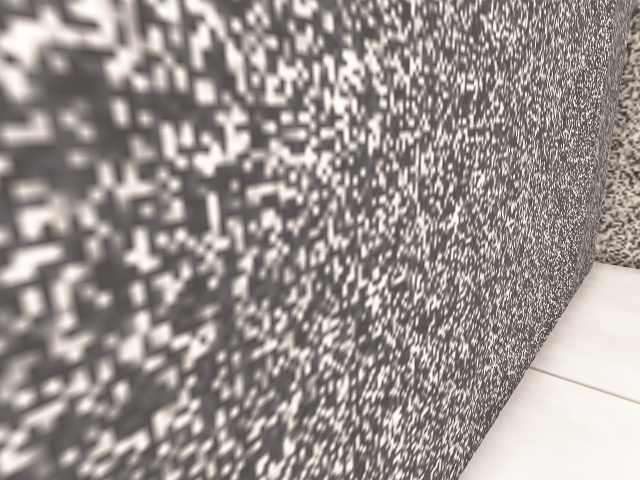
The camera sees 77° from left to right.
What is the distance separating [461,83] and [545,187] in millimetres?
271

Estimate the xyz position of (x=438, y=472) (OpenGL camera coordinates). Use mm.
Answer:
(98, -192, -334)

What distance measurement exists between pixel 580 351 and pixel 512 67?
452 mm

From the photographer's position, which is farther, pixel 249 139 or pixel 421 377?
pixel 421 377

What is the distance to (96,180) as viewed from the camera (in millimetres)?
103

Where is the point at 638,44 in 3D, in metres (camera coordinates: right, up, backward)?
(0.633, 0.389, -0.805)

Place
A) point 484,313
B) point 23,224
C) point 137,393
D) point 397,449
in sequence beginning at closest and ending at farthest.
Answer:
point 23,224 < point 137,393 < point 397,449 < point 484,313

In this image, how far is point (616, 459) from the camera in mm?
395

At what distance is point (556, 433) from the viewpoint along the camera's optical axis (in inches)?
16.92

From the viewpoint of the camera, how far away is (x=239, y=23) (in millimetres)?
127

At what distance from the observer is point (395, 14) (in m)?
0.190

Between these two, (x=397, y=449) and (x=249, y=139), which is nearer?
(x=249, y=139)

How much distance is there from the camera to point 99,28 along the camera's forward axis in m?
0.098

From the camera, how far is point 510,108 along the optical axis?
331 millimetres

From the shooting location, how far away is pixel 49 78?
0.092 m

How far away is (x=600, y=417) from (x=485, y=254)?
27.7 cm

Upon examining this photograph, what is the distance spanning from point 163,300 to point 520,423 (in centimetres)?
45.9

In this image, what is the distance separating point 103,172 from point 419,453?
28.9cm

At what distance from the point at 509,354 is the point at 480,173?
0.252m

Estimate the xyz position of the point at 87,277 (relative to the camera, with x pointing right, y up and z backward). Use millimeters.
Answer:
(-60, -10, -104)

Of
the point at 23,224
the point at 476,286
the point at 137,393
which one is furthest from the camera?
the point at 476,286

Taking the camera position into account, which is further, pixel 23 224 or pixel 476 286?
pixel 476 286

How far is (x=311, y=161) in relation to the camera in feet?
0.530
